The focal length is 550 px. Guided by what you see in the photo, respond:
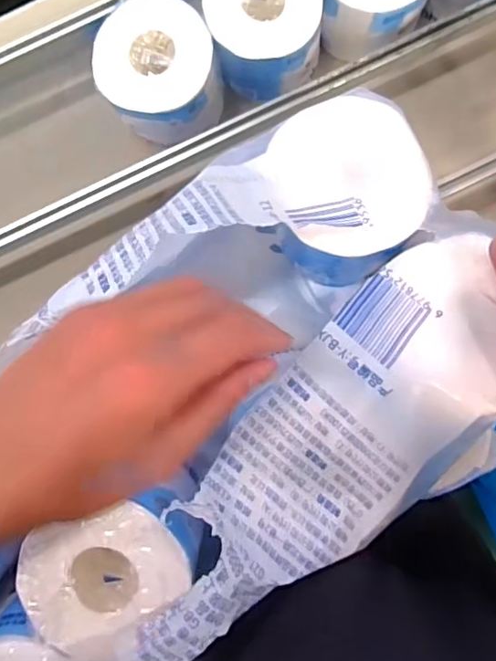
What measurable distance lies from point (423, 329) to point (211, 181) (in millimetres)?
162

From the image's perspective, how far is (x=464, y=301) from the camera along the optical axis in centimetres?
34.6

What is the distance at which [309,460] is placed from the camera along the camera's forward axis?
0.360m

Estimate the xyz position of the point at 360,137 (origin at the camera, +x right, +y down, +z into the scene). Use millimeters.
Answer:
(78, -135, 364)

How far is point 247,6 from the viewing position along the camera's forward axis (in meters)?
0.465

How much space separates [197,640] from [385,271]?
0.237 metres

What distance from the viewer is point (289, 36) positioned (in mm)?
469

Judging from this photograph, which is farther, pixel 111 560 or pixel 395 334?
pixel 111 560

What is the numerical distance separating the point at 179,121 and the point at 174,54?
0.202 feet

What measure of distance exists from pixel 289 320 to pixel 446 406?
154mm

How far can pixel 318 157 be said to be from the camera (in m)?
0.366

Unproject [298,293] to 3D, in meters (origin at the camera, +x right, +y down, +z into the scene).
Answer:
(0.042, -0.033, 0.458)

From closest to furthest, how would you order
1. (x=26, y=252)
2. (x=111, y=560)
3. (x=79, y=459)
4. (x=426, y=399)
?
(x=79, y=459) → (x=426, y=399) → (x=111, y=560) → (x=26, y=252)

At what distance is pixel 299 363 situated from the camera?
0.348m

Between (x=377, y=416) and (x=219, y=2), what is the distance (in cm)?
38.9

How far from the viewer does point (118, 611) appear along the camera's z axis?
0.389 m

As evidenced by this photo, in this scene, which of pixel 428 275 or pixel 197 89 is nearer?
pixel 428 275

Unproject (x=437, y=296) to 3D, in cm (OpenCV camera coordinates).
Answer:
(12.0, -2.3, 34.6)

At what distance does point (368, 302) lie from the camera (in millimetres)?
345

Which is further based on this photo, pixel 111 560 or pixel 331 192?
pixel 111 560

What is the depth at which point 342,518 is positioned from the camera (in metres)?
0.364

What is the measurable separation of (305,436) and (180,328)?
6.25 inches

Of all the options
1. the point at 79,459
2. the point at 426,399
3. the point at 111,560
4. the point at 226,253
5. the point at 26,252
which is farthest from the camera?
the point at 26,252
